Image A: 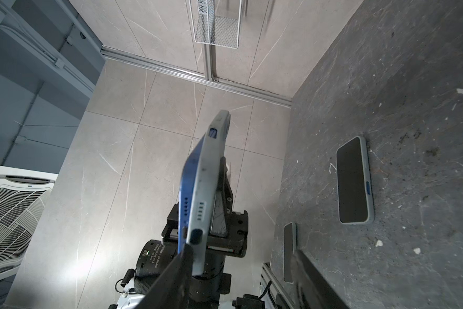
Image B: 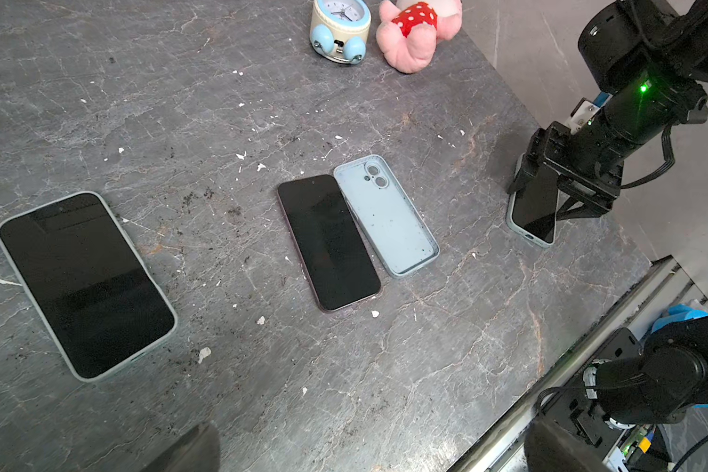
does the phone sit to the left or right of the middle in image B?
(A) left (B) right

A

